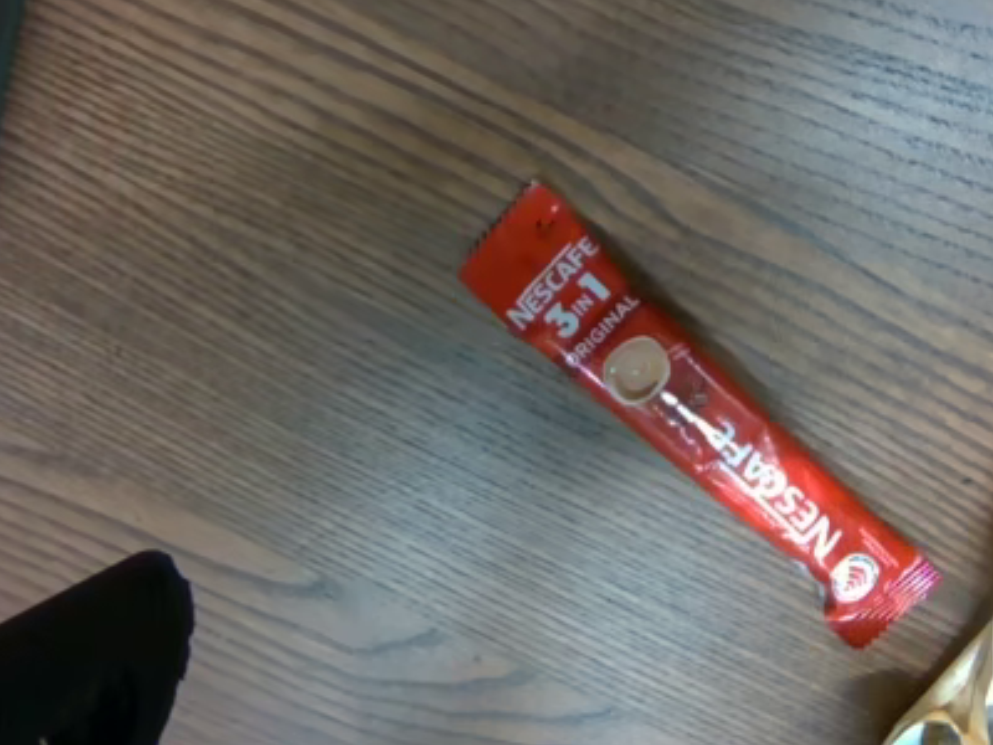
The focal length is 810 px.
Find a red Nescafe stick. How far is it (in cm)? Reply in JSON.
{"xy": [542, 276], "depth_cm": 20.9}
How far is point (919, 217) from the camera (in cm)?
20.4
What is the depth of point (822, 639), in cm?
24.1
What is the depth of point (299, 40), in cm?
20.6
